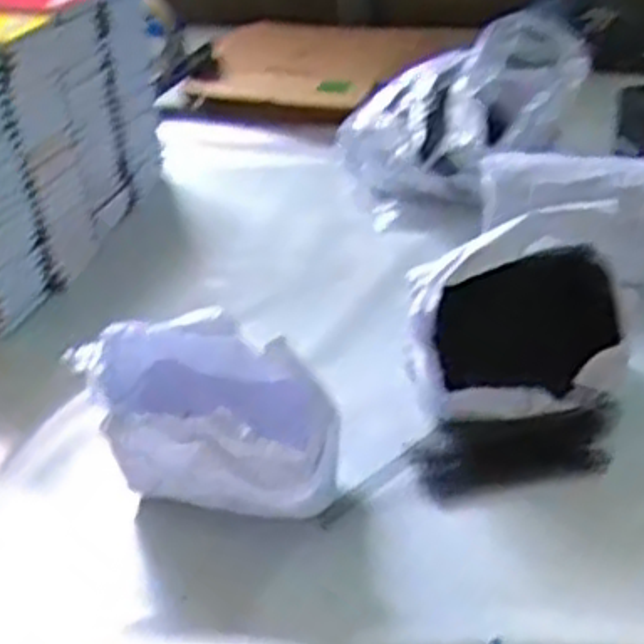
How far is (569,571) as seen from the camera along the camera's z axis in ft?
2.520

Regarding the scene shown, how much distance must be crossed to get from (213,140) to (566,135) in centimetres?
52.4

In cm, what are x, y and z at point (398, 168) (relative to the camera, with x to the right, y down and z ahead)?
(9.2, -18.7, 125.1)

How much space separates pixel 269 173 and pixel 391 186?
0.741ft

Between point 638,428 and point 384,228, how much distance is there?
45.9cm

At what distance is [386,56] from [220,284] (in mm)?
591

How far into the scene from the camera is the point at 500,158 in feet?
3.638

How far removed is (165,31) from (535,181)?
913 millimetres

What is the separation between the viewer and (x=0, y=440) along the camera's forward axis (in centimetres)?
104.2

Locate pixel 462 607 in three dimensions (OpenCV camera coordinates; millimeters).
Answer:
(100, 205, 739)

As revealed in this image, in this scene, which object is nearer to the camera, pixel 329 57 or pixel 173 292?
pixel 173 292

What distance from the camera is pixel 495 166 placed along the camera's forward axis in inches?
43.71

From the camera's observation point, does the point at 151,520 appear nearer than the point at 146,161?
Yes

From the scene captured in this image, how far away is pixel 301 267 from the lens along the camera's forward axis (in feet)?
3.930

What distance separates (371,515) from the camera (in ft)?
2.645

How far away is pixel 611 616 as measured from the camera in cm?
72.7

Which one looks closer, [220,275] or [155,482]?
[155,482]

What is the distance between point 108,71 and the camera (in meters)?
1.259

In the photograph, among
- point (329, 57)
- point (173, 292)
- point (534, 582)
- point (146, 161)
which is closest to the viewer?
point (534, 582)

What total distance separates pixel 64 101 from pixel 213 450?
582mm

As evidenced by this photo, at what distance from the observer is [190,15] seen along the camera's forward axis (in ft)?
7.309

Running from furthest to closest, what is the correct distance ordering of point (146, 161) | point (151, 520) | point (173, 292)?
point (146, 161) > point (173, 292) > point (151, 520)

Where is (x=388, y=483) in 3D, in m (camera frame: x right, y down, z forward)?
(0.054, 0.134, 0.846)
